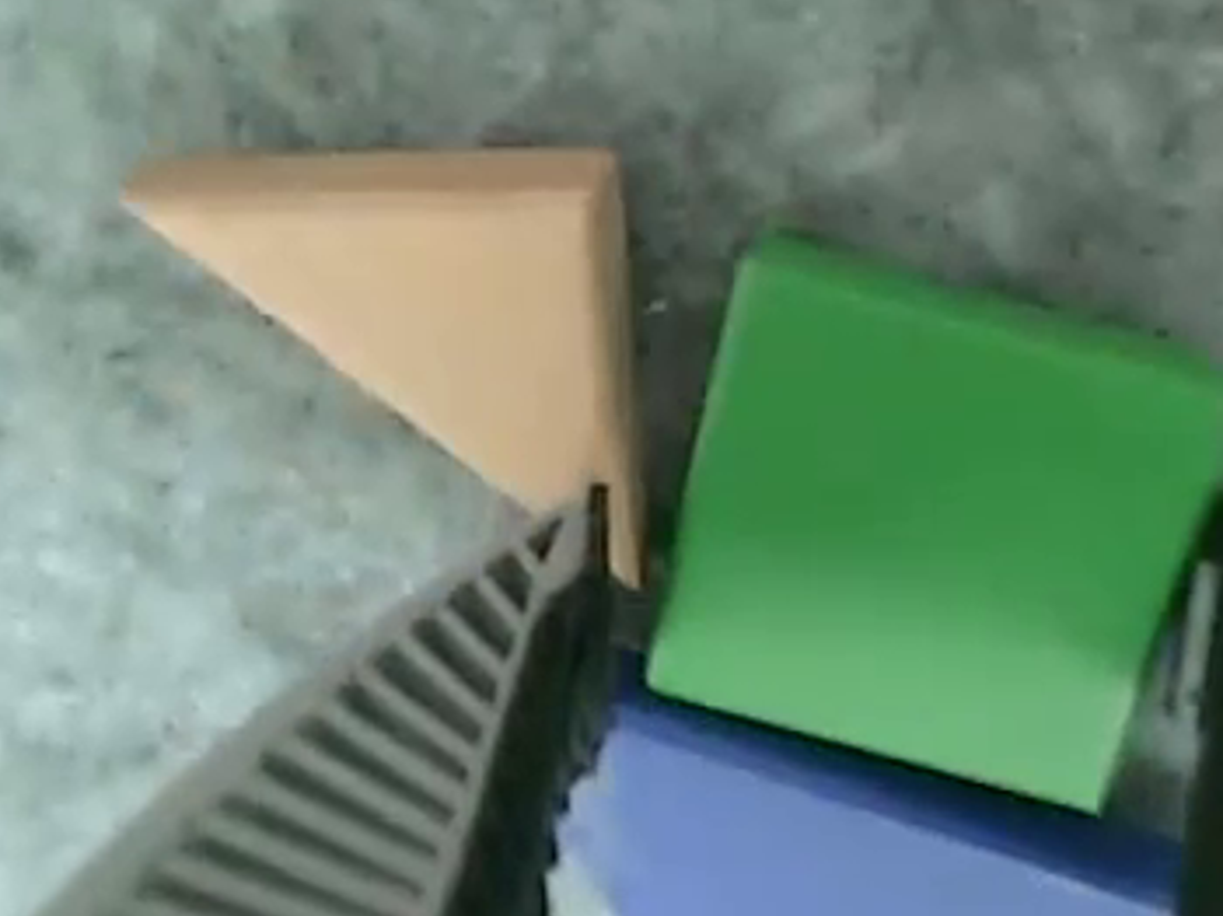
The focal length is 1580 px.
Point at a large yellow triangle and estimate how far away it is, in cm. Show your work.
Position in the image: (456, 281)
Edges: (374, 393), (553, 151)
Size in pixels = √((553 - 374)² + (393 - 151)²) = 301 px
Physical size ≈ 2.2 cm
Depth = focal length · physical size / size in pixels = 1580 · 2.2 / 301 = 11.5 cm
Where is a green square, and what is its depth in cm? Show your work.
Position in the image: (952, 491)
Edges: (695, 457), (1173, 589)
Size in pixels = √((1173 - 695)² + (589 - 457)²) = 496 px
Physical size ≈ 3.4 cm
Depth = focal length · physical size / size in pixels = 1580 · 3.4 / 496 = 10.8 cm
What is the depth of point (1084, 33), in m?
0.108
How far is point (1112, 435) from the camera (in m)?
0.106
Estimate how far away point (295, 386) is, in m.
0.124
